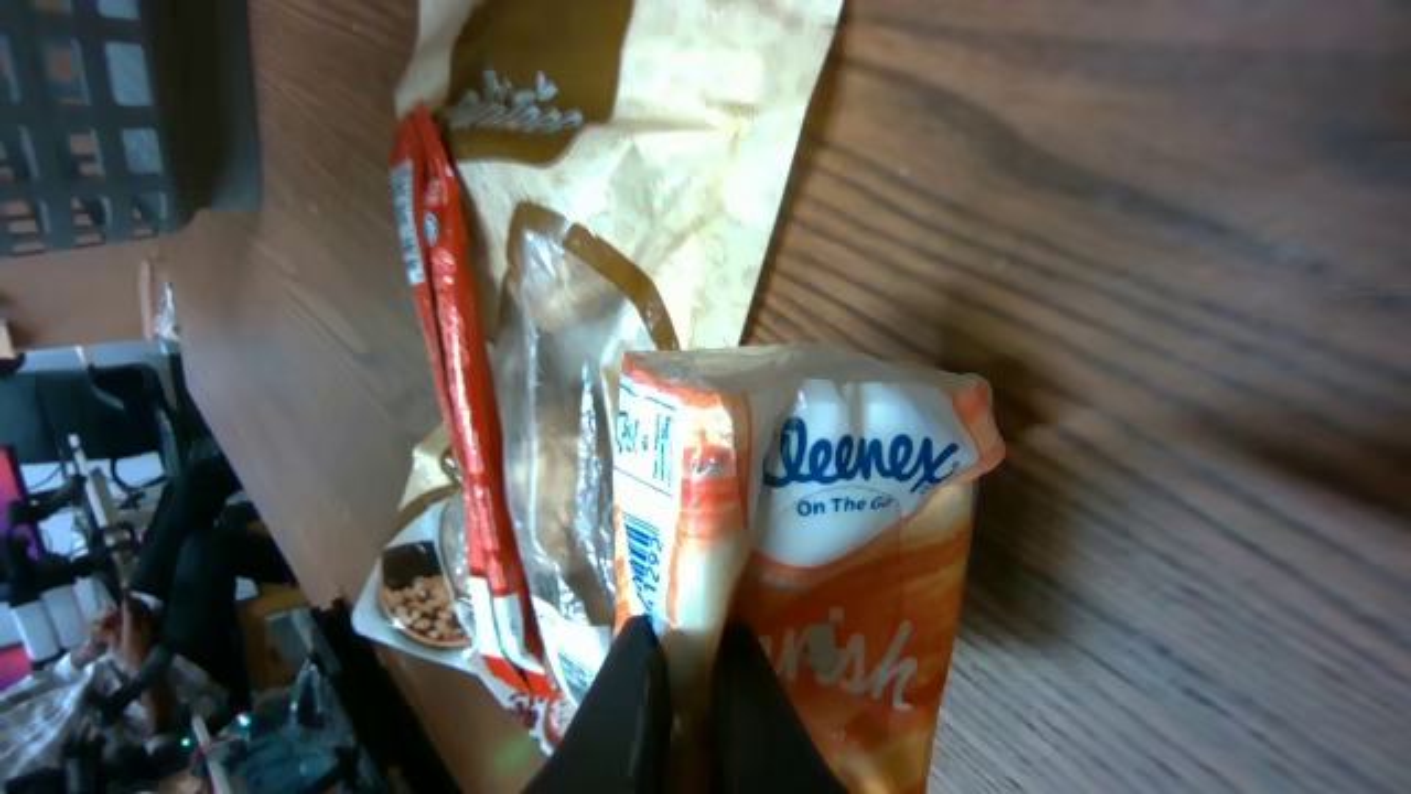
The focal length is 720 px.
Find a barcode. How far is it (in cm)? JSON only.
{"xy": [644, 537], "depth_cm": 8.6}
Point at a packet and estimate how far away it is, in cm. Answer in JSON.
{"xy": [805, 453], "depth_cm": 8.3}
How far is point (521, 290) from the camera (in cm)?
16.7
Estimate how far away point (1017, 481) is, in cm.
12.0
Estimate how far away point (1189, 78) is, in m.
0.093
